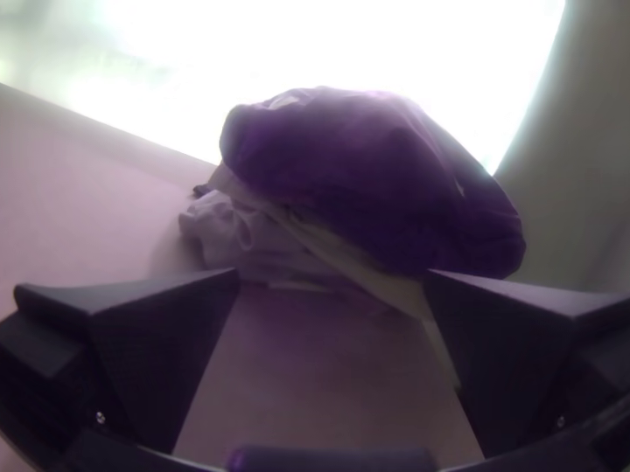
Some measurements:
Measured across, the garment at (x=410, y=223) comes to 0.156 metres.
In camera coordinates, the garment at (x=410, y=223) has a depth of 0.308 metres.
